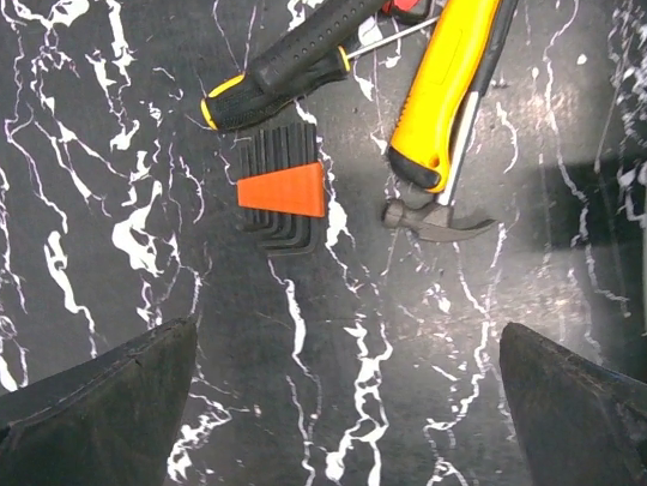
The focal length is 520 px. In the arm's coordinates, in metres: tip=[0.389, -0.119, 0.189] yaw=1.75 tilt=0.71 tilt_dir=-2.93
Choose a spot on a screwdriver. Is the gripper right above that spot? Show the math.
Screwdriver: at (237, 106)
Spot straight below the gripper: (356, 251)
Error right in the picture ≈ -0.064 m
Error up in the picture ≈ 0.083 m
Picture right, in the arm's axes = (cos(yaw), sin(yaw)) = (cos(1.75), sin(1.75)) = (-0.178, 0.984)
Picture up, in the arm's axes = (-sin(yaw), cos(yaw)) = (-0.984, -0.178)
Move = error right × picture right + error up × picture up = -0.064 × (-0.178, 0.984) + 0.083 × (-0.984, -0.178) = (-0.070, -0.078) m
Goal = tip + move = (0.389, -0.119) + (-0.070, -0.078) = (0.319, -0.197) m
Length of the move = √((-0.070)² + (-0.078)²) = 0.105 m
Lined up (within 0.02 m)? 0.105 ≥ 0.02, so no
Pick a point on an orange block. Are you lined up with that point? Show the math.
Orange block: at (286, 192)
Spot straight below the gripper: (356, 251)
Error right in the picture ≈ -0.040 m
Error up in the picture ≈ 0.036 m
Picture right, in the arm's axes = (cos(yaw), sin(yaw)) = (cos(1.75), sin(1.75)) = (-0.178, 0.984)
Picture up, in the arm's axes = (-sin(yaw), cos(yaw)) = (-0.984, -0.178)
Move = error right × picture right + error up × picture up = -0.040 × (-0.178, 0.984) + 0.036 × (-0.984, -0.178) = (-0.028, -0.046) m
Goal = tip + move = (0.389, -0.119) + (-0.028, -0.046) = (0.361, -0.165) m
Length of the move = √((-0.028)² + (-0.046)²) = 0.054 m
Lined up (within 0.02 m)? 0.054 ≥ 0.02, so no
